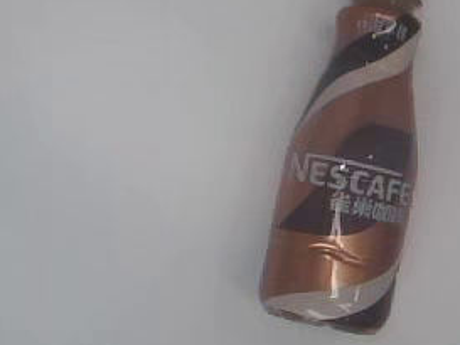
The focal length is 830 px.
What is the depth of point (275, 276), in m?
0.346
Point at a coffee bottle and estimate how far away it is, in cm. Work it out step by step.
Pixel: (353, 155)
Edges: (298, 125), (415, 148)
Span in pixels = sqrt((415 - 298)^2 + (148 - 125)^2) = 119 px
Actual span: about 5.1 cm
Depth = focal length * actual span / span in pixels = 830 * 5.1 / 119 = 35.6 cm
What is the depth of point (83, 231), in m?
0.389
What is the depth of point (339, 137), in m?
0.341
